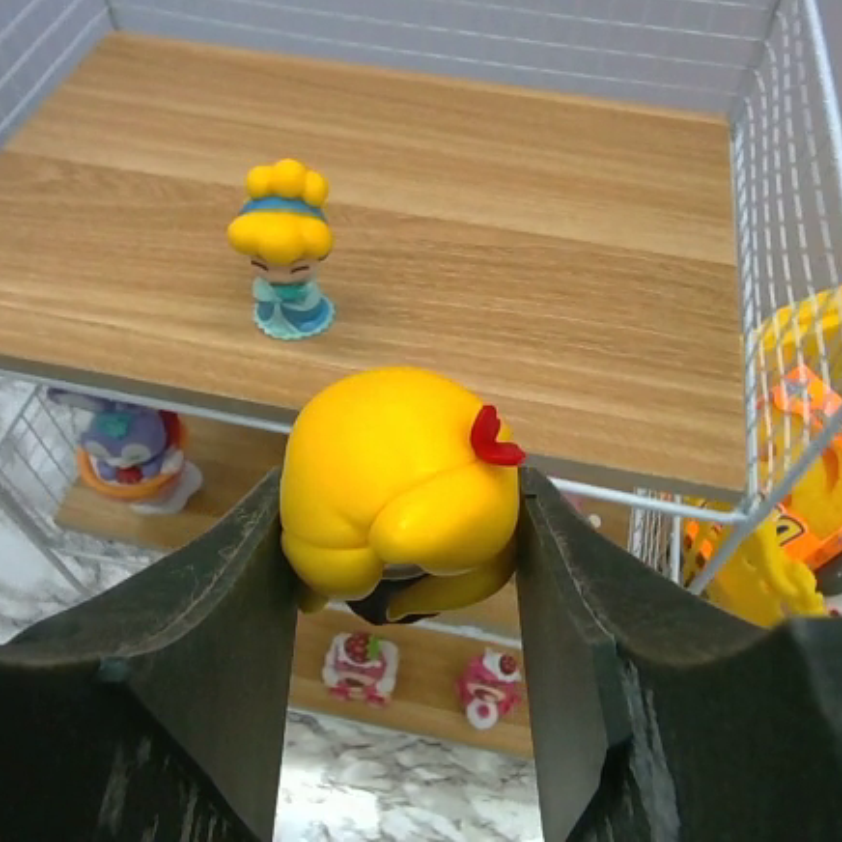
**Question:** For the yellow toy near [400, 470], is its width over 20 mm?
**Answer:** yes

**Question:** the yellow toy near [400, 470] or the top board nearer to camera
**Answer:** the yellow toy

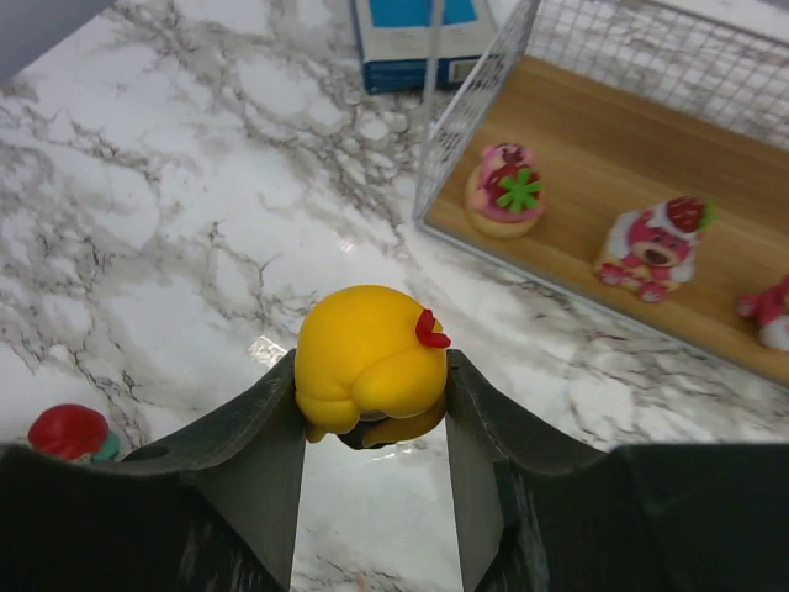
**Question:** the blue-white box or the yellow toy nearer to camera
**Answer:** the yellow toy

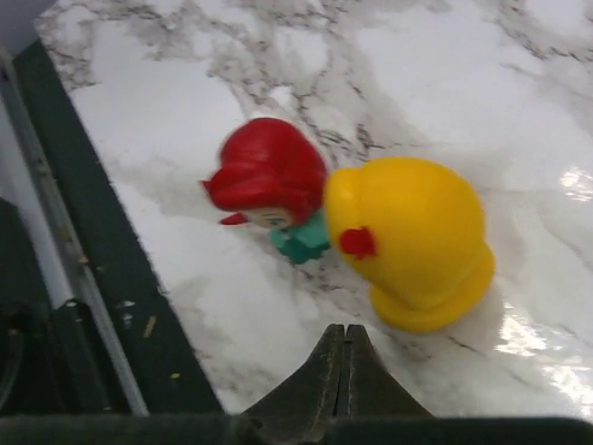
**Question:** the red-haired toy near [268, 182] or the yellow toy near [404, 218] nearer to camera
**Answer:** the yellow toy

